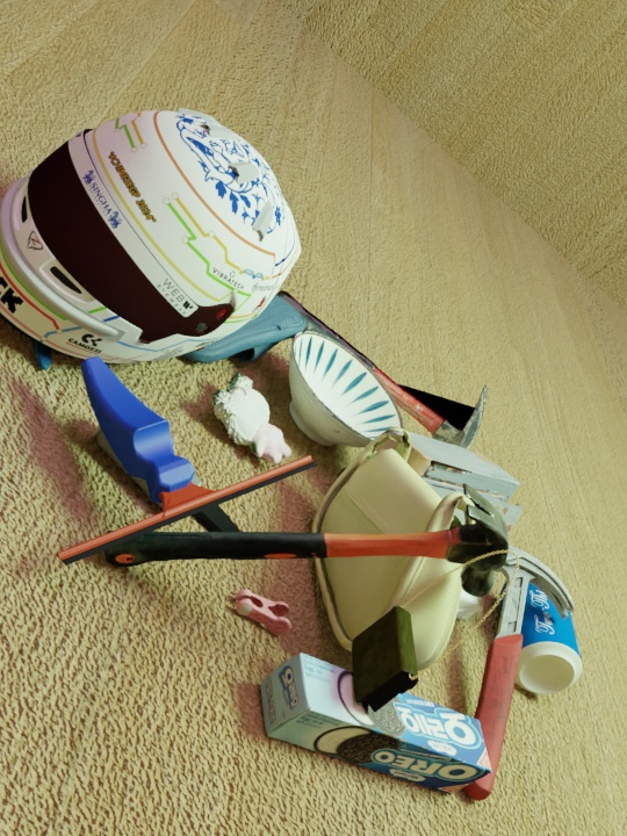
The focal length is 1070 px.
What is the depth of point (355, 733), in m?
0.90
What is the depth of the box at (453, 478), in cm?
123.0
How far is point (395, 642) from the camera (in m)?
0.85
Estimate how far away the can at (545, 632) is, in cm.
124.0
